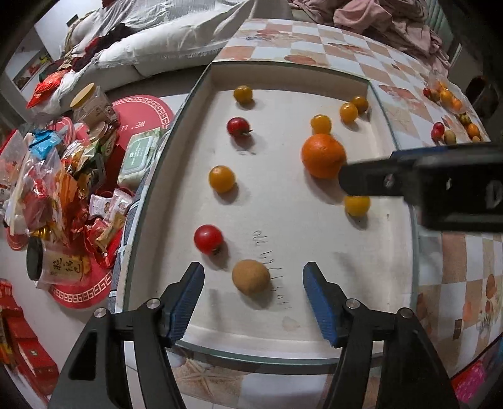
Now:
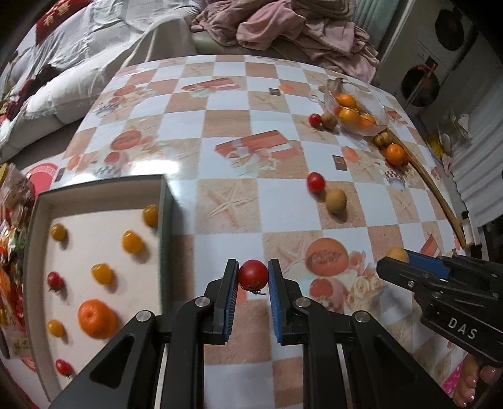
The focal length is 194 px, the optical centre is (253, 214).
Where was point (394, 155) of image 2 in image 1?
[473, 130]
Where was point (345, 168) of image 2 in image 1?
[449, 127]
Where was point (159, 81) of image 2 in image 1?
[302, 33]
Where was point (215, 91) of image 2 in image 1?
[356, 53]
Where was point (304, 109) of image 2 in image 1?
[417, 84]
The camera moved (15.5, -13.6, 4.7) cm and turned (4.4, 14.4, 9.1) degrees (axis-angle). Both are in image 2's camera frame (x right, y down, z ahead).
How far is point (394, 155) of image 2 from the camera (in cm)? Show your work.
In image 1: (473, 130)
Lens distortion: too large to triangulate
Depth: about 24.5 cm
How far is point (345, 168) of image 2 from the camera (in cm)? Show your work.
In image 1: (449, 127)
Lens distortion: too large to triangulate
Depth: about 24.0 cm
